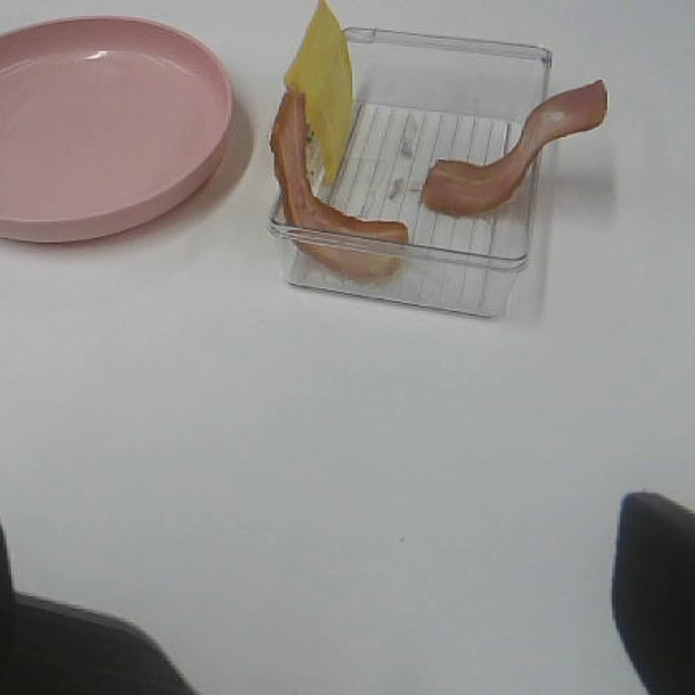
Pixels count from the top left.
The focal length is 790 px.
Input: Is the gripper more to the left than the cheese located at <321, 70> is? Return a boolean.
Output: true
Input: The cheese located at <321, 70> — how far ahead of the fingertips along the approach axis in cm? Reply in plain English.
Output: The cheese located at <321, 70> lies ahead of the gripper tips, along the gripper axis, by 37.7 cm.
